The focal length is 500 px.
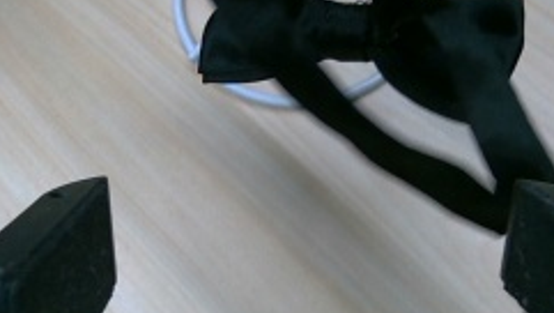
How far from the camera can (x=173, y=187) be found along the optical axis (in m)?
0.24

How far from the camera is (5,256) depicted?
6.6 cm

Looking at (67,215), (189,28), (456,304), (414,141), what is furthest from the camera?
(189,28)

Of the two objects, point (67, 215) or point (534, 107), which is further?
point (534, 107)

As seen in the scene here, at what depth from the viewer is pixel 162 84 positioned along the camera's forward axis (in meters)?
0.26

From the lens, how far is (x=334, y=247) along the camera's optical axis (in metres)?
0.23

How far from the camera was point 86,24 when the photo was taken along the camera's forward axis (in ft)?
0.91

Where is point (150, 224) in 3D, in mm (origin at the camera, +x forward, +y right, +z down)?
(239, -61, 33)

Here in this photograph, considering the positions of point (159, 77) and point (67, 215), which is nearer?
point (67, 215)

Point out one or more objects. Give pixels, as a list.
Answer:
- bow tie (352, 28)

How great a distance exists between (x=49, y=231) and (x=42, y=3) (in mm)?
253

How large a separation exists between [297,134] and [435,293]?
9.6 cm

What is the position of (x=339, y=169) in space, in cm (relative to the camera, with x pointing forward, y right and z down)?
(23.8, 2.9, 0.6)

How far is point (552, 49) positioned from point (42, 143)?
0.851ft

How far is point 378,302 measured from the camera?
218 mm

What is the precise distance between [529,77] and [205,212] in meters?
0.17

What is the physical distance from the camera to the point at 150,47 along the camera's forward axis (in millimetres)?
268

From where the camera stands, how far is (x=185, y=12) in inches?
10.72
